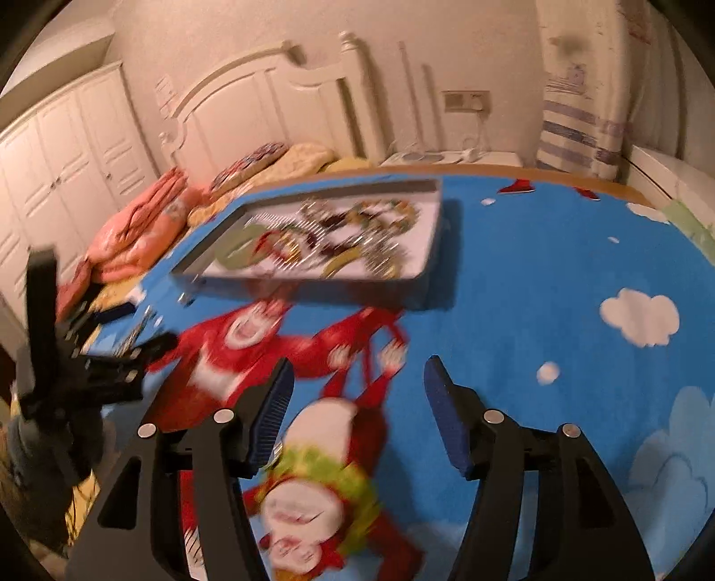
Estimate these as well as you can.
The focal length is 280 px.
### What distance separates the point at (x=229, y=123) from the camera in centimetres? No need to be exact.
114 centimetres.

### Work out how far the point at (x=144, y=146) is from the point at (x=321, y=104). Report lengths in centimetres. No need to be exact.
179 centimetres.

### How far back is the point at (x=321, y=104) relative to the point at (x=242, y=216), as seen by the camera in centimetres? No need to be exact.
56 centimetres.

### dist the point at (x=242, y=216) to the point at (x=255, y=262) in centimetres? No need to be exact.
14 centimetres.

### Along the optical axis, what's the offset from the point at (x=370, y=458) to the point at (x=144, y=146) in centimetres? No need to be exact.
139 centimetres.

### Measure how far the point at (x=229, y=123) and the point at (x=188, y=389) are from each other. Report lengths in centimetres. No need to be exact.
149 centimetres.

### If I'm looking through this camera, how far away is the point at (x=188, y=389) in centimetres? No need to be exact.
18 centimetres.

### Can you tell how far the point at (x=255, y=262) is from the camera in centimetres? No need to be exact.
29 centimetres.

